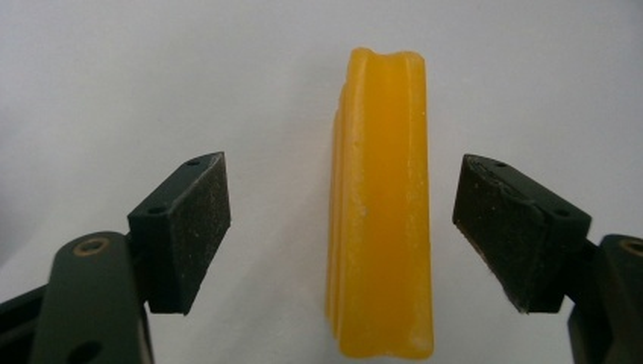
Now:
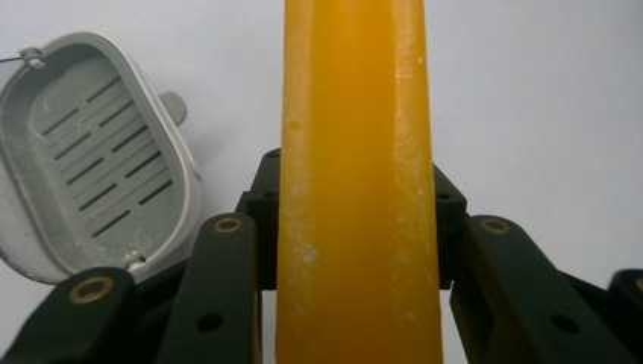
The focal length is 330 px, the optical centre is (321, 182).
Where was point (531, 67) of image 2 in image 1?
out of view
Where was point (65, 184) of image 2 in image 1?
out of view
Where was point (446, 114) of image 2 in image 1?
[274, 53]
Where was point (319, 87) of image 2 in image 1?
moved
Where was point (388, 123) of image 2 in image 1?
moved
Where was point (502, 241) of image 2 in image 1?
on the gripper
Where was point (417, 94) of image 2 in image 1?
moved
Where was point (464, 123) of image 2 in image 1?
[298, 60]
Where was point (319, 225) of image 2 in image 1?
moved
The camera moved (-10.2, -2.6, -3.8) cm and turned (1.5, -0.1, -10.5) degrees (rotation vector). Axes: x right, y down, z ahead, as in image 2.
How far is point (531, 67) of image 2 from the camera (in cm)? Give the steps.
Match in image 1: out of view, so can't triangulate
Depth by eye ~ 24.8 cm
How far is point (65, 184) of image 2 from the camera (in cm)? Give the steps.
Match in image 1: out of view, so can't triangulate
Depth by eye ~ 17.4 cm
